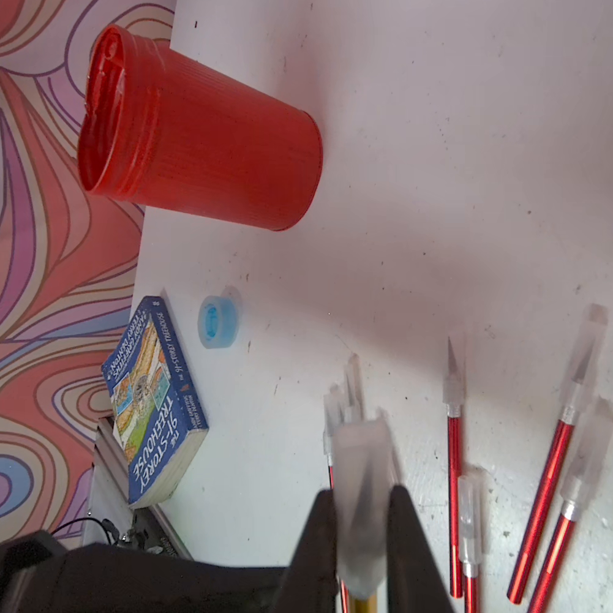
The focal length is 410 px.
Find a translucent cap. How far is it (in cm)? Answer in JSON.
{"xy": [580, 387], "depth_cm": 20.6}
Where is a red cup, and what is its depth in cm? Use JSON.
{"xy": [196, 145], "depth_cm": 27.4}
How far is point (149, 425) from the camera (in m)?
0.480
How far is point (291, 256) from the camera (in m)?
0.372
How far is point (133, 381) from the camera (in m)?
0.519
